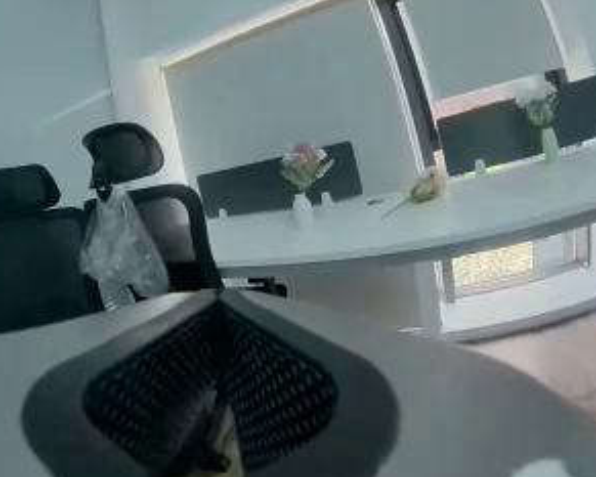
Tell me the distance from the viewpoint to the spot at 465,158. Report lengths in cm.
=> It's about 116.1 centimetres away.
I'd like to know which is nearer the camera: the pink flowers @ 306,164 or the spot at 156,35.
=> Should be the pink flowers @ 306,164.
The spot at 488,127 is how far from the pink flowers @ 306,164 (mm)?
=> roughly 735 millimetres
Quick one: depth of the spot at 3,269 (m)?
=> I'd estimate 0.684 metres.
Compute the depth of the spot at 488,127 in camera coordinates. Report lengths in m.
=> 1.086 metres.
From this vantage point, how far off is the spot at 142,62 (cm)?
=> 140.0 centimetres or so.
